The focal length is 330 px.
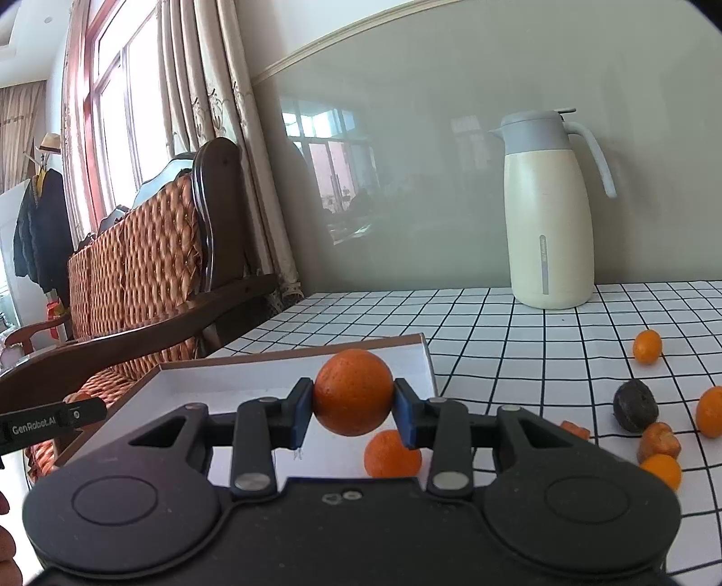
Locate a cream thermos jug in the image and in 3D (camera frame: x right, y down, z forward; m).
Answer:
[548, 217], at (0.253, -0.115, 0.373)

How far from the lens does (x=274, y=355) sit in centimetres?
36.0

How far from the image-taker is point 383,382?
0.123 meters

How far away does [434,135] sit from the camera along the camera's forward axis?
0.540m

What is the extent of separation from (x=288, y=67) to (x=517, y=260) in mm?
647

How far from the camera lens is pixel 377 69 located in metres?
0.539

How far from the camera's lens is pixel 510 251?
449 millimetres

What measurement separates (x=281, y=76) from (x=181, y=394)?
0.701 meters

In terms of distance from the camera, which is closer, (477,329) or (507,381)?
(507,381)

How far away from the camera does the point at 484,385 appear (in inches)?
11.73

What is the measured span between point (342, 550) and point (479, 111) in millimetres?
618

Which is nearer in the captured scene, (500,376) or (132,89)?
(500,376)

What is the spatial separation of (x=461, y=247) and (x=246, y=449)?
0.582 metres

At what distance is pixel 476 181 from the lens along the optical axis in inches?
20.99

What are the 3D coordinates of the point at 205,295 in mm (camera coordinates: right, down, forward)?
(-294, -21, 629)

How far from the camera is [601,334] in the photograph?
318 mm

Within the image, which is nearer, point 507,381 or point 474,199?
point 507,381

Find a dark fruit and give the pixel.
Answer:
(635,406)

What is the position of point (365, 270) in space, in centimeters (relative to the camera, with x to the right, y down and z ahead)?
(2.6, -7.4, 70.9)
